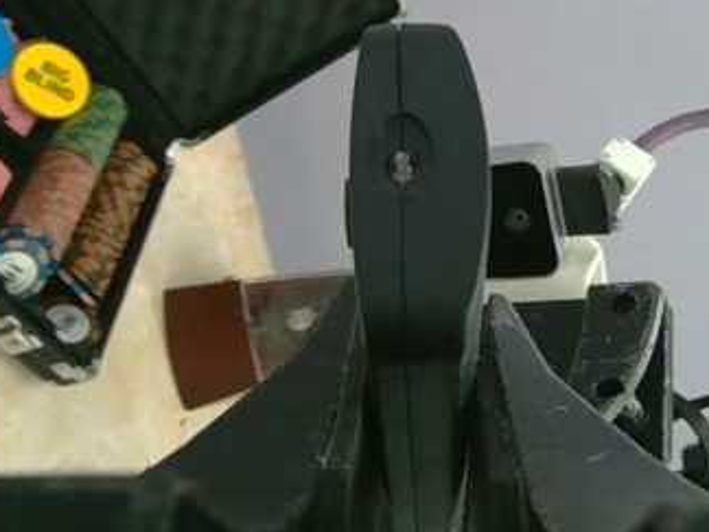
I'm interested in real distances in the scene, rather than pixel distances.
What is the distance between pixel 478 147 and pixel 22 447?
54.0 cm

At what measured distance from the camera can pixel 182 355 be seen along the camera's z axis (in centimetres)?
72.3

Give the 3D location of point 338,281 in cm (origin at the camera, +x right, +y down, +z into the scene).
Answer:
(-1.1, 1.0, 70.4)

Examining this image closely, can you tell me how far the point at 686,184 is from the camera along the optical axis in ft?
2.629

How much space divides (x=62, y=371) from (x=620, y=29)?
1.763 feet

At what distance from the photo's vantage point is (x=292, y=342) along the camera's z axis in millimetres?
705

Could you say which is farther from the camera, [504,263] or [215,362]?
[215,362]

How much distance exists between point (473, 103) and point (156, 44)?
0.625m

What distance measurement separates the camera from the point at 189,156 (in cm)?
80.8

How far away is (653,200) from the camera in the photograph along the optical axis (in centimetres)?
81.4

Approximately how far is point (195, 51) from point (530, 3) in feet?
1.047

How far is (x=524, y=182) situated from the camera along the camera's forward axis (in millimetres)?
309

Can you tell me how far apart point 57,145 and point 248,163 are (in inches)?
14.26

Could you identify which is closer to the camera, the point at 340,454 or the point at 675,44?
the point at 340,454

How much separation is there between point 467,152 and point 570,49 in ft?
2.535

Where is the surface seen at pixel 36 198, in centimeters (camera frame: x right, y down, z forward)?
(-18.9, -4.2, 57.9)

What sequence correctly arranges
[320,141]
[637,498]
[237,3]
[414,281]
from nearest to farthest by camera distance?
[637,498] < [414,281] < [237,3] < [320,141]

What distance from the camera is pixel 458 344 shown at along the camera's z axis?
101 millimetres

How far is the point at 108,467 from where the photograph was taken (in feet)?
2.101

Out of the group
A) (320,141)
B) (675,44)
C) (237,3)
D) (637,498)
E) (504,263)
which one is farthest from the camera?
(320,141)

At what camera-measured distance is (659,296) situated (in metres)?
0.269

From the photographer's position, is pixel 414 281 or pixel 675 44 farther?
pixel 675 44

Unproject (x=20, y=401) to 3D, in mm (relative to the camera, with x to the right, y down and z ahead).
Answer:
(-197, 79, 586)
